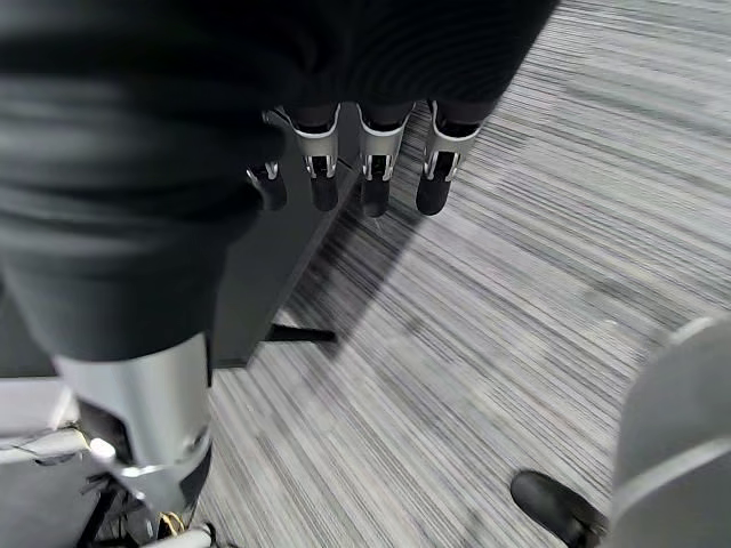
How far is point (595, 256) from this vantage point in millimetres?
555

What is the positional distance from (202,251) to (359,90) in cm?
5.2

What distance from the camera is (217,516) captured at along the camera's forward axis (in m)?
0.93

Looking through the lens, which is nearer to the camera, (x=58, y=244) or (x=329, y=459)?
(x=58, y=244)

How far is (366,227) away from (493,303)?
0.33 m

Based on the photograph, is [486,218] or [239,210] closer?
[239,210]

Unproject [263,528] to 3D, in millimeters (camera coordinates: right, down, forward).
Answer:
(-200, 550, 842)

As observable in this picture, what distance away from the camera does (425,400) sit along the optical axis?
66.6cm

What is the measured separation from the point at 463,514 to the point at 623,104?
707mm

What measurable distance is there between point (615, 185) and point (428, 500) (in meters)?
0.60

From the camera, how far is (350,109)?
48.0cm

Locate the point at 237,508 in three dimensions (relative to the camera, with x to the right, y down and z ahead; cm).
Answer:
(-27.8, 53.8, 89.7)

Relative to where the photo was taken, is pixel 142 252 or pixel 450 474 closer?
pixel 142 252

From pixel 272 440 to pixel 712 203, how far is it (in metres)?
0.91

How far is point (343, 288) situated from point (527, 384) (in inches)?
16.34

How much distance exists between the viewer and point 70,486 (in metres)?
1.09

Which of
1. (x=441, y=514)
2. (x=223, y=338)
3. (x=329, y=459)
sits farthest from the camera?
(x=329, y=459)

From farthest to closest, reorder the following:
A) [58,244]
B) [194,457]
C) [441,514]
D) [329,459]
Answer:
[329,459], [441,514], [194,457], [58,244]

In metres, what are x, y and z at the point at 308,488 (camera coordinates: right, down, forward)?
(-0.088, 0.427, 0.786)

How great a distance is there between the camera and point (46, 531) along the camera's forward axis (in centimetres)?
111.8

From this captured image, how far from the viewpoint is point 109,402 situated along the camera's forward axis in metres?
0.08

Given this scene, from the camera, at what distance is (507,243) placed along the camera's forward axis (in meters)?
0.63

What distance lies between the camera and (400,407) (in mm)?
692
